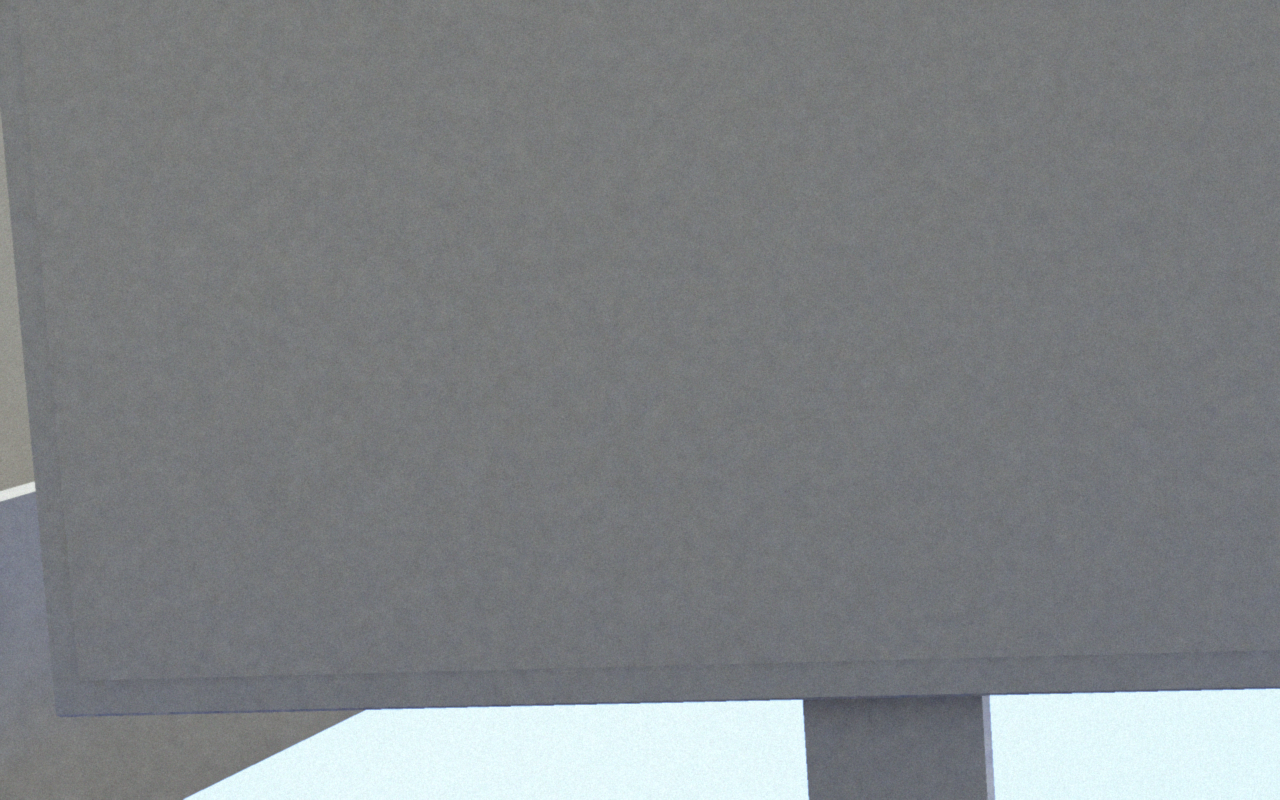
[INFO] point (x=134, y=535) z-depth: 99.0 centimeters
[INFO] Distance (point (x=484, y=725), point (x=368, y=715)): 7.2 centimeters
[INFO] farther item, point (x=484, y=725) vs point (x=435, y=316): Point (x=484, y=725)
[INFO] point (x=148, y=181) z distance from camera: 97.3 centimeters
